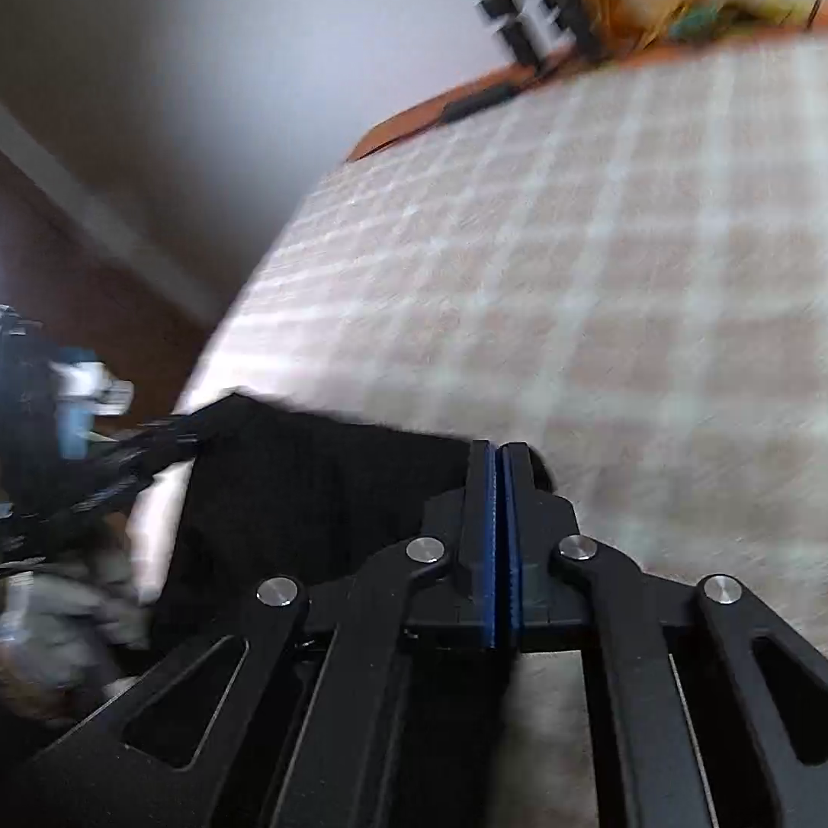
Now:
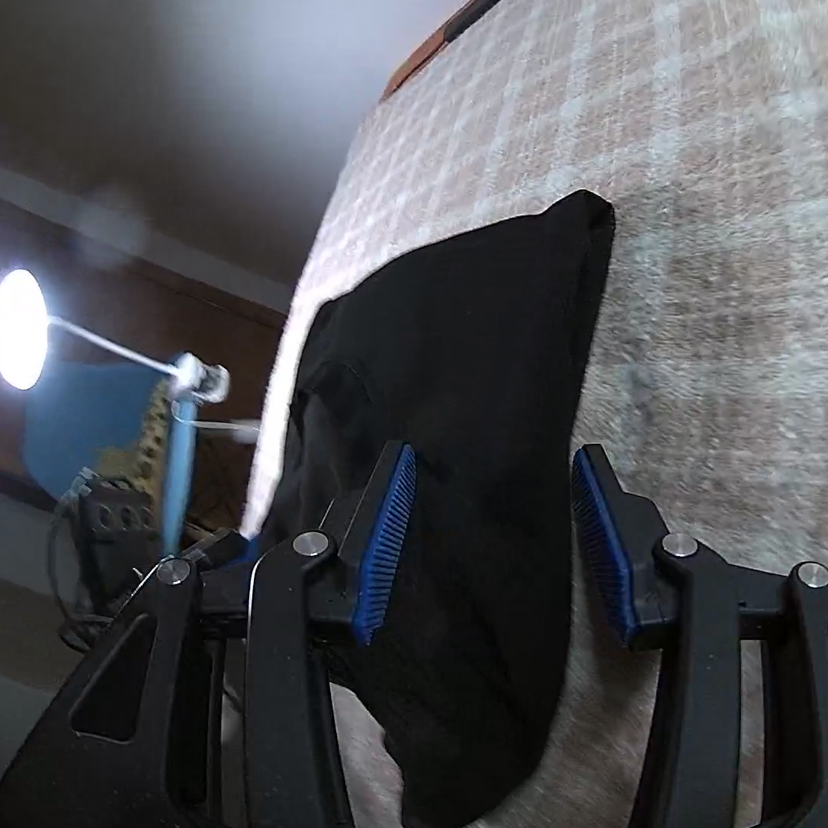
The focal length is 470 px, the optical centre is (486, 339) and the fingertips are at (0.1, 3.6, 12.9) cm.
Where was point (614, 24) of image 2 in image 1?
[648, 209]
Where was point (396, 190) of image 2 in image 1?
[348, 286]
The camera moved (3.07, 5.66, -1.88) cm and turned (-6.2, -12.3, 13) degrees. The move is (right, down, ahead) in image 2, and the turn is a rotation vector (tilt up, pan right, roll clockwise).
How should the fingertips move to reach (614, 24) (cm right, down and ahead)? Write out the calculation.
Match in image 1: (648, 209)
Lens distortion: too large to triangulate
Depth ≈ 18.5 cm
Right of the camera ≈ 6.2 cm
Down from the camera ≈ -15.3 cm
From the fingertips = (right, down, depth) - fingertips = (6.2, -15.3, 18.5) - (0.1, 3.6, 12.9) = (6.1, -18.9, 5.6) cm
Would the fingertips close on that exact spot? no
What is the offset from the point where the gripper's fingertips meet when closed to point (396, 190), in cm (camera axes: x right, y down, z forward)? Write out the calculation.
Match in image 1: (348, 286)
Lens distortion: too large to triangulate
Depth ≈ 32.2 cm
Right of the camera ≈ -6.5 cm
Down from the camera ≈ -10.7 cm
From the fingertips = (right, down, depth) - fingertips = (-6.5, -10.7, 32.2) - (0.1, 3.6, 12.9) = (-6.6, -14.3, 19.3) cm
Would the fingertips close on that exact spot? no
